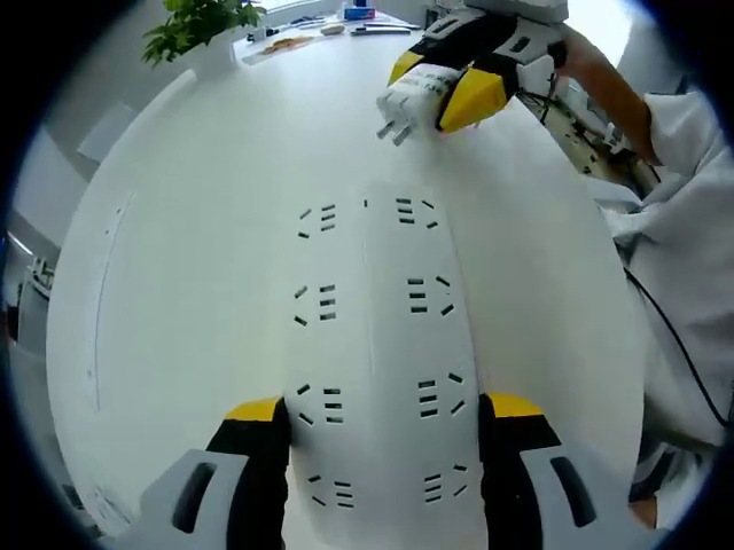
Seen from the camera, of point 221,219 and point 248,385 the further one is point 221,219.
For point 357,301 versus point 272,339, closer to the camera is point 357,301.
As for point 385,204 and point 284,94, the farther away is point 284,94.
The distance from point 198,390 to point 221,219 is 13.0cm.
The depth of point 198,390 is 11.8cm.
